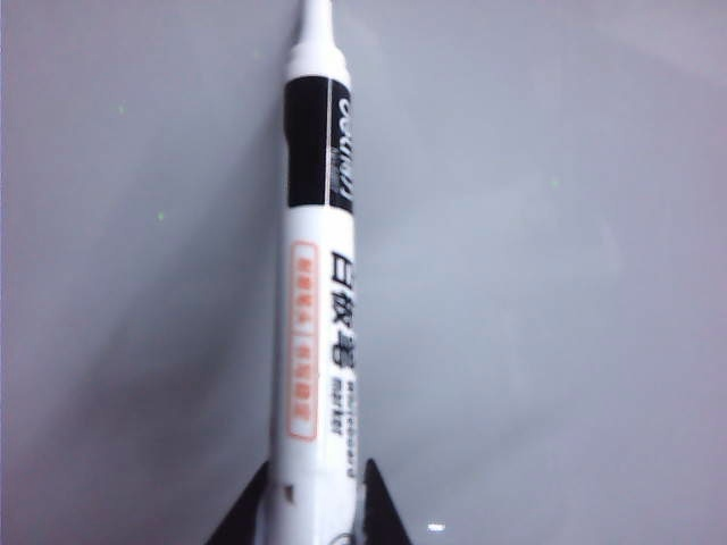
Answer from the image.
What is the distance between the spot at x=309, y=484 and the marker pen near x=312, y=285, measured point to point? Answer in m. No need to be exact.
roughly 0.03 m
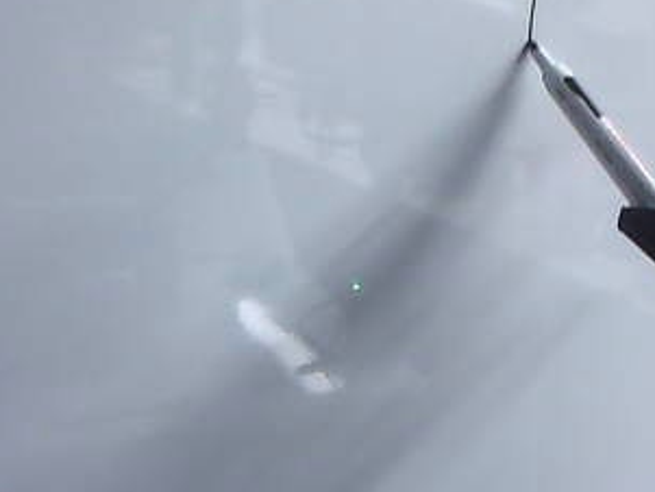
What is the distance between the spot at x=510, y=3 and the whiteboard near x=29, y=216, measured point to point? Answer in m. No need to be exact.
roughly 0.23 m
